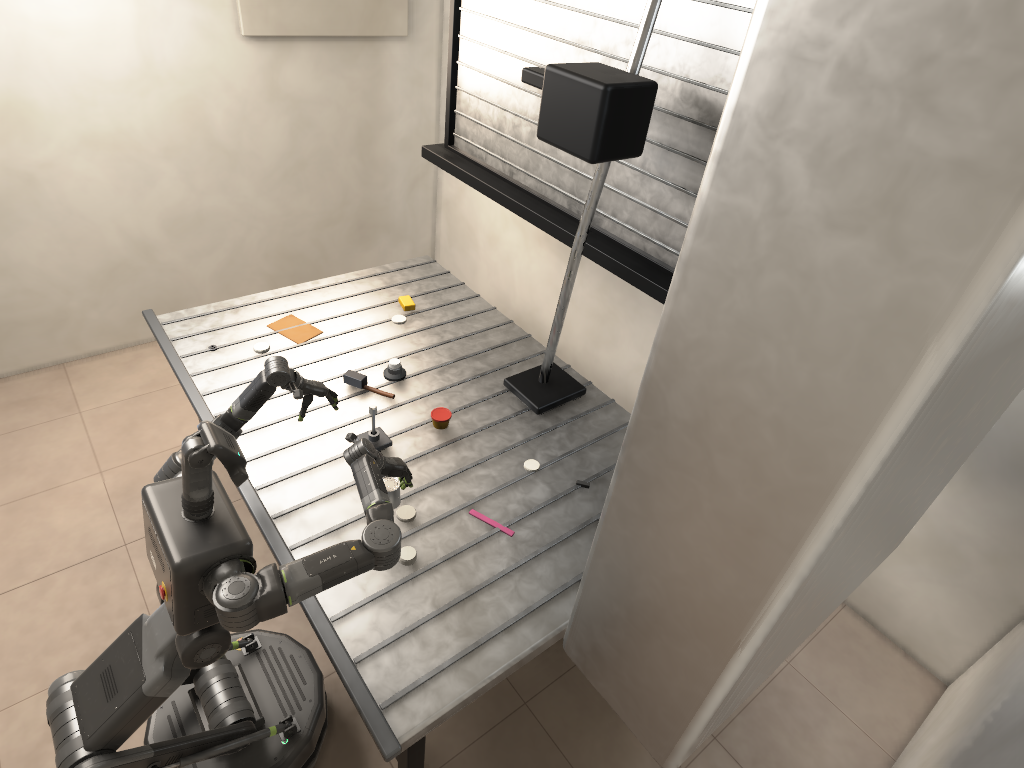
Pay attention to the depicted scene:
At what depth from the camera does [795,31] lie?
26.15 inches

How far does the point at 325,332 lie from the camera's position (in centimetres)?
279.2

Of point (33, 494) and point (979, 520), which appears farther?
point (33, 494)

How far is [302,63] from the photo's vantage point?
340.5 centimetres

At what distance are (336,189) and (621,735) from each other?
3.416 meters

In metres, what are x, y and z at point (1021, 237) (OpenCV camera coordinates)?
(0.479, -0.138, 0.574)

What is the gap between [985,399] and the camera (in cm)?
110.1

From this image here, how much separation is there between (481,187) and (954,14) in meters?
2.455

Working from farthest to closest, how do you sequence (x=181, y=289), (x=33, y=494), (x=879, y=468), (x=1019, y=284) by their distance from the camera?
(x=181, y=289), (x=33, y=494), (x=879, y=468), (x=1019, y=284)

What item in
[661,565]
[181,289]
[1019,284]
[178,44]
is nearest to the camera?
[1019,284]

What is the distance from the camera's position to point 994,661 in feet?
6.823

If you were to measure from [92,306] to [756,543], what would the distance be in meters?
3.748

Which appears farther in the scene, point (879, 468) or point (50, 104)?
point (50, 104)

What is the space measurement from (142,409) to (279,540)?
192.1 cm

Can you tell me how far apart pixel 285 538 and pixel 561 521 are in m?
0.887

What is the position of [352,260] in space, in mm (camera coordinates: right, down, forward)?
(-1121, -868, 4296)

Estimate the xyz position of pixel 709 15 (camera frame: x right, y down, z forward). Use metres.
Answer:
(0.611, -1.141, 1.891)

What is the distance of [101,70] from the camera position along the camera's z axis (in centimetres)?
288.4

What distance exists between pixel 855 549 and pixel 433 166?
384.0 cm

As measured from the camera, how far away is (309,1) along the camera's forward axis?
3.234 metres

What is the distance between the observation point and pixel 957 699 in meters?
2.133

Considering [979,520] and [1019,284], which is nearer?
[1019,284]

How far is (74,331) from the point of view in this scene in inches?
135.08
